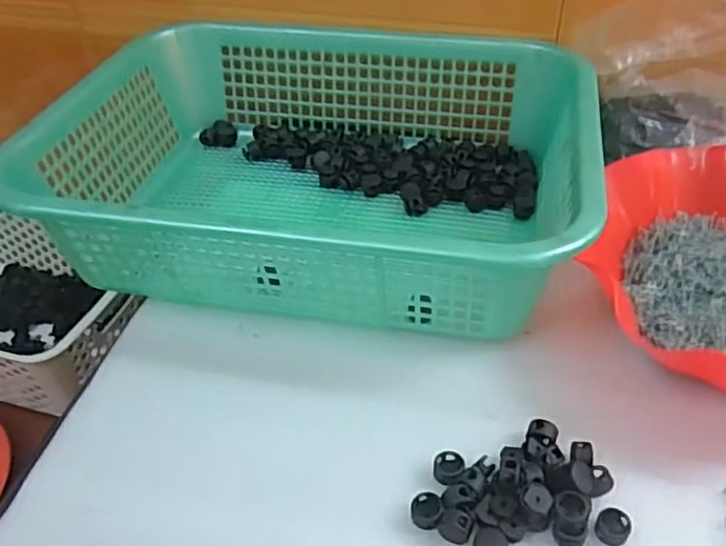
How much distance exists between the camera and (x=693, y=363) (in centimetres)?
35.2

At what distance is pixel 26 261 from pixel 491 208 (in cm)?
59.6

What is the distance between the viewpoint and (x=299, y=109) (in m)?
0.650

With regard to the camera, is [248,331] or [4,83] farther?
[4,83]

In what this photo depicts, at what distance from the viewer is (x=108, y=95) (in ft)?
1.818

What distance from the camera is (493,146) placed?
1.953 ft

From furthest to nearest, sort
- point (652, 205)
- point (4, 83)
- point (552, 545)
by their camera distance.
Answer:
point (4, 83)
point (652, 205)
point (552, 545)

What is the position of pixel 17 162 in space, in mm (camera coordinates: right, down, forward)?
(-230, -74, 463)

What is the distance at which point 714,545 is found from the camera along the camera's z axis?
332mm

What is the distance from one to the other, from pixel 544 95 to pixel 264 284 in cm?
29.4

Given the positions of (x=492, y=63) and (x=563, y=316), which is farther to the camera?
(x=492, y=63)

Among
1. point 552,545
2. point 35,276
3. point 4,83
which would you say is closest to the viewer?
point 552,545

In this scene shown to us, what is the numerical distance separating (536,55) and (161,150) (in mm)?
336

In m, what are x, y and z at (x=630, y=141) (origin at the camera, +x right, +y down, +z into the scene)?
(0.207, -0.102, 0.511)

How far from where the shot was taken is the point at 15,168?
0.460m

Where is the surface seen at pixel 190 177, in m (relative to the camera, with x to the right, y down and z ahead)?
(-0.152, -0.084, 0.604)

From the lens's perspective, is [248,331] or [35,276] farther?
[35,276]

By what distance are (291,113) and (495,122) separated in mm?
196

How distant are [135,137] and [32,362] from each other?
0.221 meters

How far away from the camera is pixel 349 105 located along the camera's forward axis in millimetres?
634

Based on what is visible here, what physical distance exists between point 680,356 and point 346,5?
42.2 cm

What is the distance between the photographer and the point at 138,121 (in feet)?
1.920

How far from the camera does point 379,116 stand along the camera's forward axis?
2.070 feet
